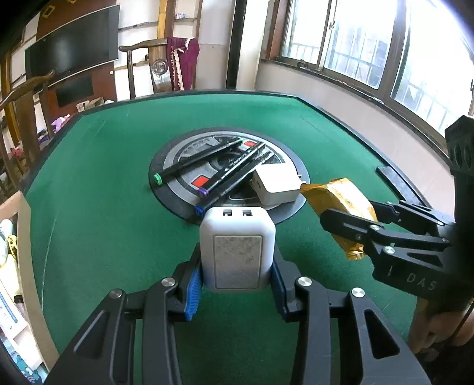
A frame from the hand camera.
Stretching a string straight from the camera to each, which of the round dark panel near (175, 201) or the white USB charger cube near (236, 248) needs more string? the round dark panel
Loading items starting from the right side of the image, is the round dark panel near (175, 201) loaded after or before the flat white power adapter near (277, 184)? after
